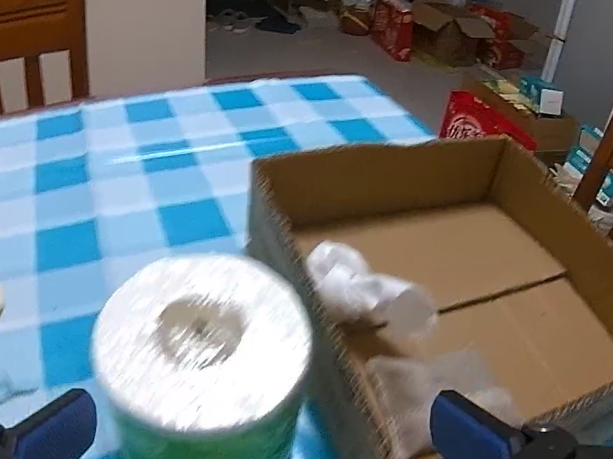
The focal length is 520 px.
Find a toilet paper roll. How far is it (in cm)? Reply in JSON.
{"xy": [203, 371], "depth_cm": 21.4}
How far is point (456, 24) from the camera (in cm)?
273.8
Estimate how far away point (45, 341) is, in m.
0.338
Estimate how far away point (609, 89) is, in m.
1.678
